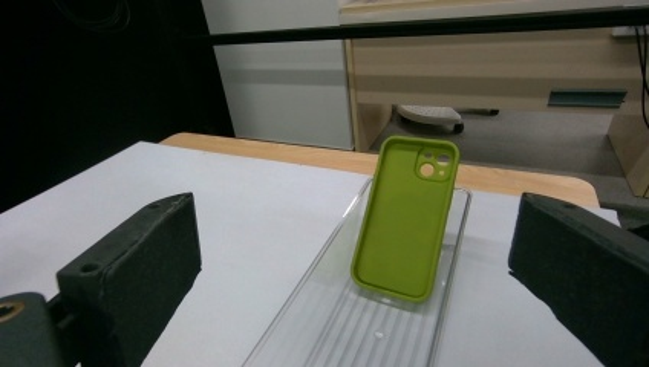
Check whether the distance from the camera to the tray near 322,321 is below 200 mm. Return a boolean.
False
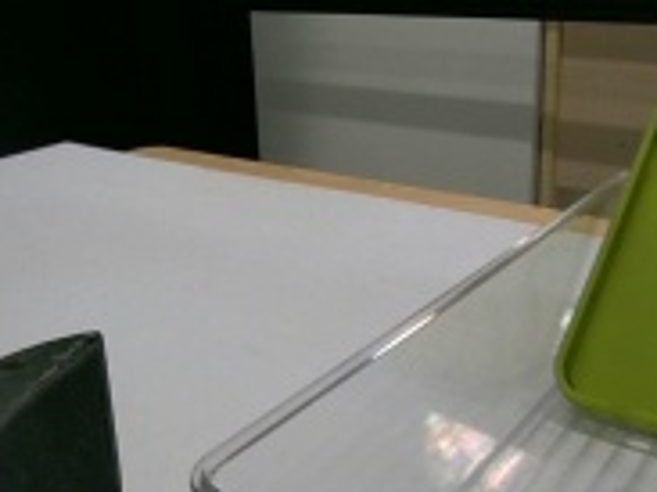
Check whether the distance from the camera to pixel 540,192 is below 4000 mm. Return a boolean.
True
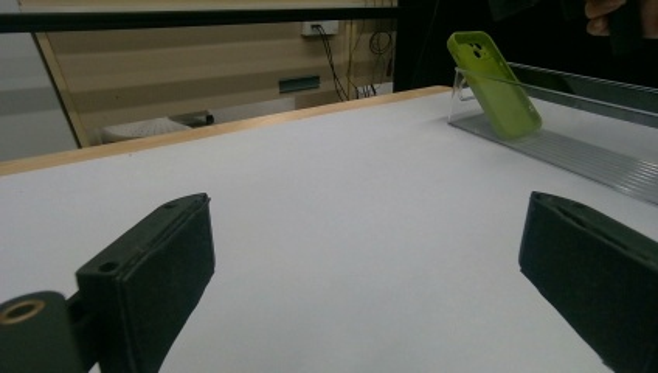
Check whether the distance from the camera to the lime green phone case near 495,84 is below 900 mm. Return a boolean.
True
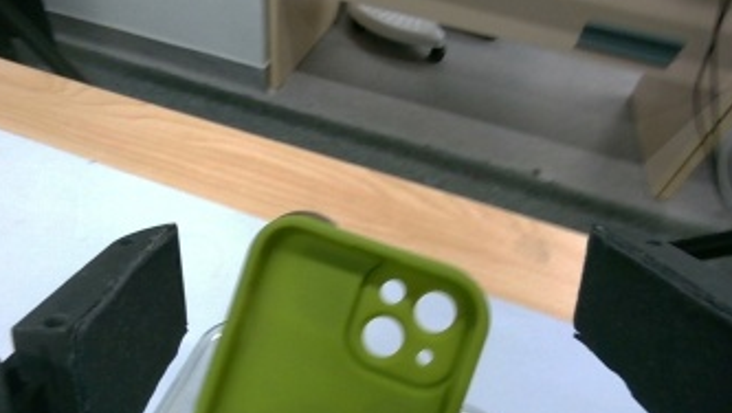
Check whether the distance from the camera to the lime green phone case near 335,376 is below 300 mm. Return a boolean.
True
